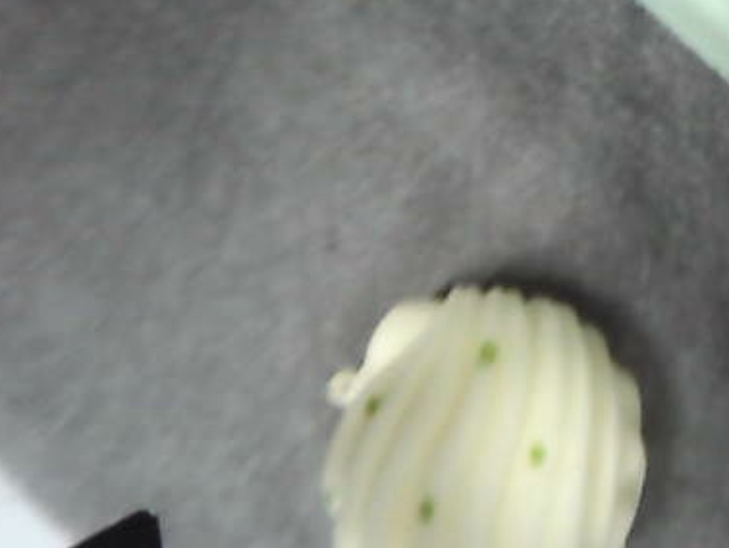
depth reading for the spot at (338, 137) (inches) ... 6.4
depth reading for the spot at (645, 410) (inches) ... 5.9
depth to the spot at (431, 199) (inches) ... 6.2
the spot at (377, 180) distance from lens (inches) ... 6.3
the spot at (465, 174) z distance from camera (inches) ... 6.1
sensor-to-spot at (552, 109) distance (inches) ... 5.9
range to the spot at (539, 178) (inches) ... 6.0
